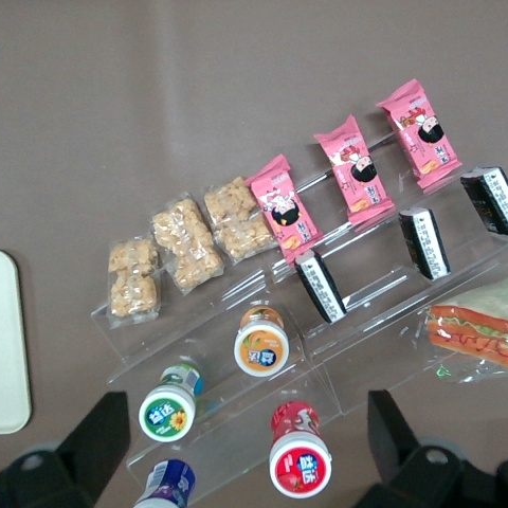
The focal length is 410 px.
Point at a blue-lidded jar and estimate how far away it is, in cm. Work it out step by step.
Location: (167, 484)
Opposite edges: (146, 483), (195, 483)
Size in the image = 195 - 146 = 49 px
Real size: about 5.1 cm
Depth = focal length * real size / size in the image = 410 * 5.1 / 49 = 42.7 cm
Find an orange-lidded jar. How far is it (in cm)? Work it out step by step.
Location: (261, 347)
Opposite edges: (235, 341), (288, 341)
Size in the image = 288 - 235 = 53 px
Real size: about 5.3 cm
Depth = focal length * real size / size in the image = 410 * 5.3 / 53 = 41.0 cm
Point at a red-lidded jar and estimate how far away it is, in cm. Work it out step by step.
Location: (300, 457)
Opposite edges: (271, 449), (328, 449)
Size in the image = 328 - 271 = 57 px
Real size: about 5.1 cm
Depth = focal length * real size / size in the image = 410 * 5.1 / 57 = 36.7 cm
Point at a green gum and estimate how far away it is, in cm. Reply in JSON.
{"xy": [169, 407], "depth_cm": 41.4}
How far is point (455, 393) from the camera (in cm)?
59.6
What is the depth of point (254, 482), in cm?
60.6
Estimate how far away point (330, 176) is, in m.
0.56
